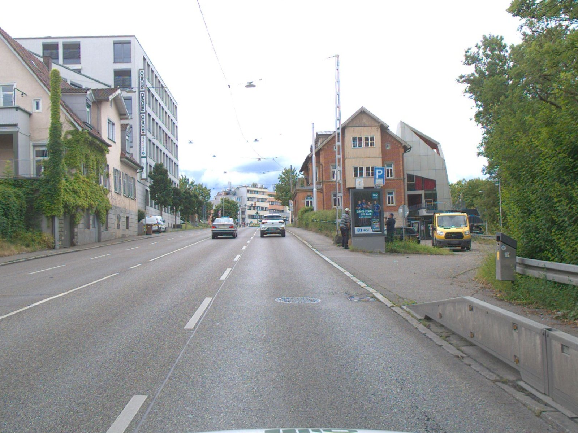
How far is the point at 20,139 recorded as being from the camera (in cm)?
3447

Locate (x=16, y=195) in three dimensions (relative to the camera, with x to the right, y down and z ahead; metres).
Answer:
(-13.99, -1.02, 29.78)

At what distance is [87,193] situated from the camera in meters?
37.3

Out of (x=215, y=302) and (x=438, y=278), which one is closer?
(x=215, y=302)

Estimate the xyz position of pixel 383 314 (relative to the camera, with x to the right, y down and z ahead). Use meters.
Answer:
(1.47, 1.47, 9.14)

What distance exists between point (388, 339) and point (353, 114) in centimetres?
6584

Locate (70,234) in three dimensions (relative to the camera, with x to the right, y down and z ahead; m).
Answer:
(-13.19, 1.03, 35.12)

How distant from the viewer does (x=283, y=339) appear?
7.28 m

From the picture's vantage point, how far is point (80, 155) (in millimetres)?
36294

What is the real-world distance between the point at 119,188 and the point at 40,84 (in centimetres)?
1180

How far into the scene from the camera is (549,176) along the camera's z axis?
1053cm

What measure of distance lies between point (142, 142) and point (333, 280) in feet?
209

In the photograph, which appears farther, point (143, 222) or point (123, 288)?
point (143, 222)

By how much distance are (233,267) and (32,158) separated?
24077 millimetres

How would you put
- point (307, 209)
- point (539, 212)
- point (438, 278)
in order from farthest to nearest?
1. point (307, 209)
2. point (438, 278)
3. point (539, 212)

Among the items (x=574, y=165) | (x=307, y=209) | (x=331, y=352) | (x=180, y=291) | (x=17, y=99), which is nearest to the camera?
(x=331, y=352)

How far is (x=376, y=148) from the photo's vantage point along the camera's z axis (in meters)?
72.0

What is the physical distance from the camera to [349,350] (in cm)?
670

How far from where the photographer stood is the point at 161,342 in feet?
23.0

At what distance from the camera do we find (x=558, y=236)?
9906 mm

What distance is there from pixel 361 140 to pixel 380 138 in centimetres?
245

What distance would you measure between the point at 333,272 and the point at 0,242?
59.3 ft

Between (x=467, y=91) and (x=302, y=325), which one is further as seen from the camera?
(x=467, y=91)
